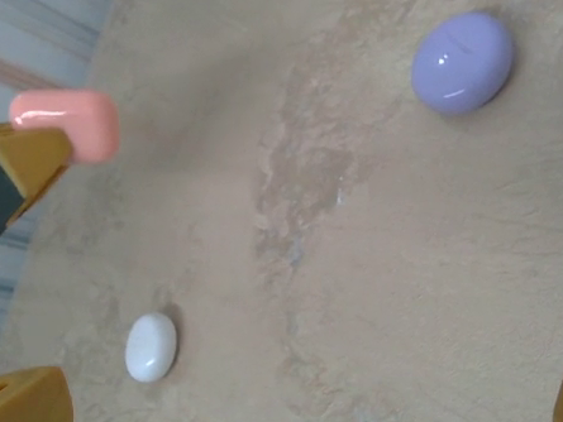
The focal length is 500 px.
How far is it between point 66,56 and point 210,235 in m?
0.563

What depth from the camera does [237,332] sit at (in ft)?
1.055

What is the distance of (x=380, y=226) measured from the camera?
0.851 ft

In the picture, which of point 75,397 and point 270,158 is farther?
point 75,397

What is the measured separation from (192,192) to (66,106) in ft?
0.448

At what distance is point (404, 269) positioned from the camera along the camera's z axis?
0.789 ft

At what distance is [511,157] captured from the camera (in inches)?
8.46

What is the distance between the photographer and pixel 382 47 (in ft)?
0.972

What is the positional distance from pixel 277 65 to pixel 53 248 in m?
0.408

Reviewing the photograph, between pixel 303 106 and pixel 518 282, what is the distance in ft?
0.622

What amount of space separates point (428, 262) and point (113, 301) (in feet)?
1.078

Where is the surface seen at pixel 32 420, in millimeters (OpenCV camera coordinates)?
(-42, 35, 86)

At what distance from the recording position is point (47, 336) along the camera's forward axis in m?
0.560

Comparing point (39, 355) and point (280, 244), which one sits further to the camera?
point (39, 355)

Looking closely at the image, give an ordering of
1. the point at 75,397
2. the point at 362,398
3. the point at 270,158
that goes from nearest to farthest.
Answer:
the point at 362,398 < the point at 270,158 < the point at 75,397

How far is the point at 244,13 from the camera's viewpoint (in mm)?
437

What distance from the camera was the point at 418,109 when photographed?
263 mm

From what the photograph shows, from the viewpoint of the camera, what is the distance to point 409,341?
228 millimetres

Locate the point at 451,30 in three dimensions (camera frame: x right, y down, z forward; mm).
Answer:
(82, -87, 234)

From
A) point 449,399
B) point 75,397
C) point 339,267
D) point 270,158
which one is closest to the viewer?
point 449,399

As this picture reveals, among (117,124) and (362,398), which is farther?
(117,124)

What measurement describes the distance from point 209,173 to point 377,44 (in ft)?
0.560

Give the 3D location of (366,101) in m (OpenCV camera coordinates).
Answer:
(0.051, -0.065, 0.293)
